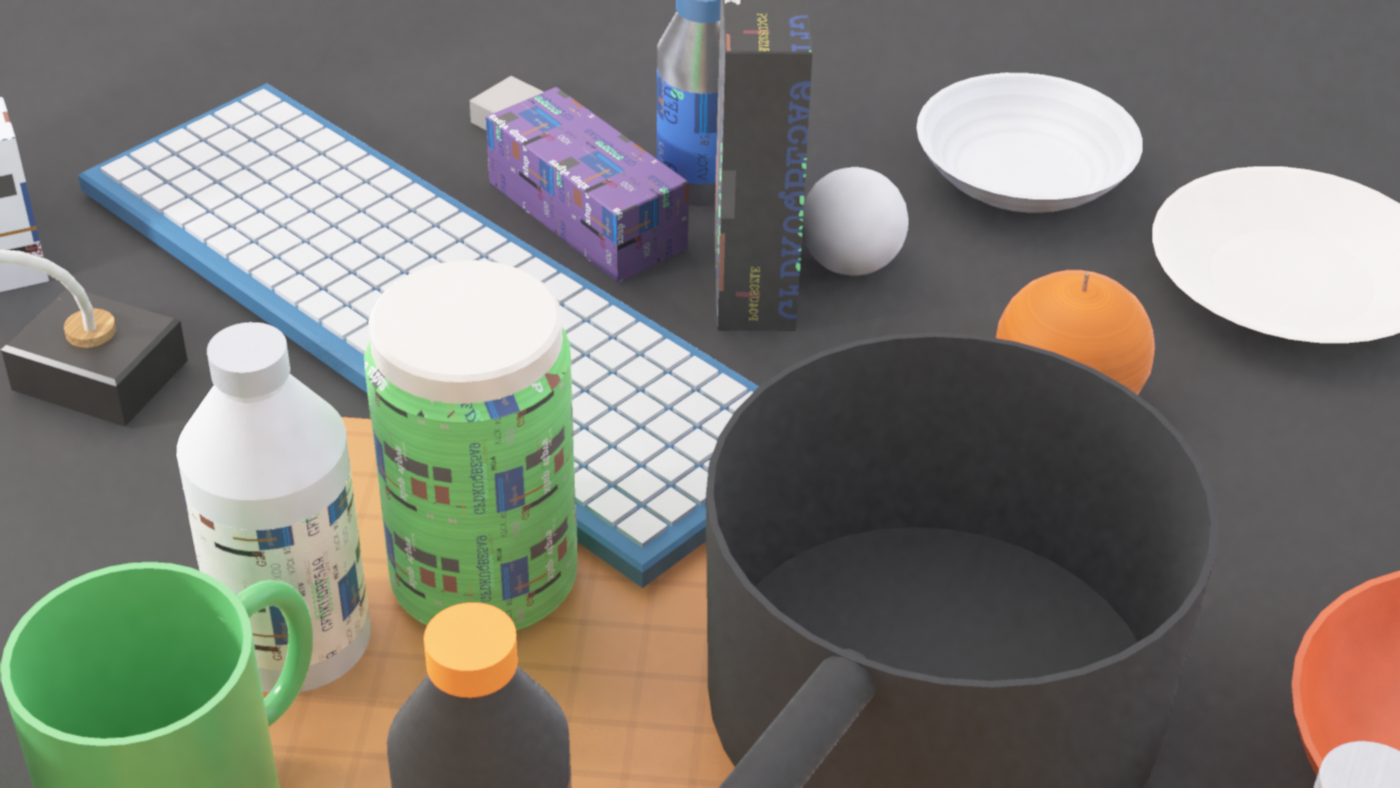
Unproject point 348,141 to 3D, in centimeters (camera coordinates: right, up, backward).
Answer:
(-19.7, 14.1, -118.4)

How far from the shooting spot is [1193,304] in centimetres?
111.1

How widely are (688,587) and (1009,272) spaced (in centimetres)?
29.2

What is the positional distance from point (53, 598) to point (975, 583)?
397mm

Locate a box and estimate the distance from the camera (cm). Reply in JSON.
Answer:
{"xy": [761, 161], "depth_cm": 101.9}

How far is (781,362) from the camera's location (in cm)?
107.0

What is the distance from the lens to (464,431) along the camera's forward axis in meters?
0.836

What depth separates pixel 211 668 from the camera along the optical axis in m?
0.833

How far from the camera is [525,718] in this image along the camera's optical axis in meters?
0.706

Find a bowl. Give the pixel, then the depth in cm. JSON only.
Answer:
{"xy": [1029, 141], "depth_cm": 121.7}

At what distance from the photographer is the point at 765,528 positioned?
3.043 ft

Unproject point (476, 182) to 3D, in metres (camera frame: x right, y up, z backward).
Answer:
(-0.125, 0.119, -1.184)

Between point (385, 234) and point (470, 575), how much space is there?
0.932ft

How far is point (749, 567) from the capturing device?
929mm

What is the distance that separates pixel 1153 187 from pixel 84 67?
63.4 cm

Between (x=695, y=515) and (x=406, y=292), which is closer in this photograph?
(x=406, y=292)

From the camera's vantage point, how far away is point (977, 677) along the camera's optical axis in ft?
2.966

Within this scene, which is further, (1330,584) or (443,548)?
(1330,584)
